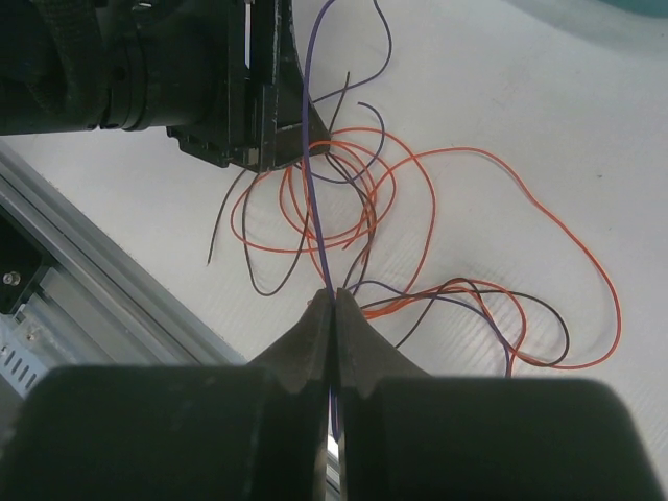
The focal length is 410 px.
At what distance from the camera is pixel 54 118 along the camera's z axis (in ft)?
0.547

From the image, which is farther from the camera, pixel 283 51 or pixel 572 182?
pixel 572 182

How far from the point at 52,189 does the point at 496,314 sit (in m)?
0.404

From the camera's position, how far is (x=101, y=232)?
1.190 feet

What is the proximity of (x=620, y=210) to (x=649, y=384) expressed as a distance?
112 millimetres

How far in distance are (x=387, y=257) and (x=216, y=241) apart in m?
0.141

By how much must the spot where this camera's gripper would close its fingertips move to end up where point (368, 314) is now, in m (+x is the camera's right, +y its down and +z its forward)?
(0.026, 0.025, 0.150)

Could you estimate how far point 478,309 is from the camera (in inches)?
11.06

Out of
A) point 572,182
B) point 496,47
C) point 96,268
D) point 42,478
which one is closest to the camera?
point 42,478

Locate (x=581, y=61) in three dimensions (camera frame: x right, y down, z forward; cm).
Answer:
(17.1, -13.5, 27.9)

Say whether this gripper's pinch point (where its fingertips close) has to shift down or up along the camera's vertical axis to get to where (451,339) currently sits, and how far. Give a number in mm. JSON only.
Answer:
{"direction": "down", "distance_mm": 41}

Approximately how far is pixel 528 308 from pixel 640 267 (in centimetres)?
7.3

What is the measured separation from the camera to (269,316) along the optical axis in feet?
1.041

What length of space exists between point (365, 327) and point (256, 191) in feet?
0.801

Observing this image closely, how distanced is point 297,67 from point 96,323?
280 mm

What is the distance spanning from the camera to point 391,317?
0.295 meters

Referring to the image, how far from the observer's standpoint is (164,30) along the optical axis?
0.185 m

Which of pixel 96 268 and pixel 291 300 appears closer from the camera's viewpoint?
pixel 291 300

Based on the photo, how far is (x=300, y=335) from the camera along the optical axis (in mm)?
100

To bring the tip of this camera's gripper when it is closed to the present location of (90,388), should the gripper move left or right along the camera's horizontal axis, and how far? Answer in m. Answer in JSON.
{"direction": "left", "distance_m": 0.019}

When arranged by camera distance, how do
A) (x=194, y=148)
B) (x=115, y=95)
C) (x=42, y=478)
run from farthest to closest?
(x=194, y=148) > (x=115, y=95) > (x=42, y=478)

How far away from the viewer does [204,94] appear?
0.673ft

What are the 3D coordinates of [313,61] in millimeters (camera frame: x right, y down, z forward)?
(-17, -157, 327)

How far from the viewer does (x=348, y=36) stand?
0.322 metres

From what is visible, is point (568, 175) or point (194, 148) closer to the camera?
point (194, 148)

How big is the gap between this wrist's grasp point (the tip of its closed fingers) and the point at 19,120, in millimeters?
142

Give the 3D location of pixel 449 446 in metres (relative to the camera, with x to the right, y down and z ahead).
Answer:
(0.009, 0.014, 0.030)
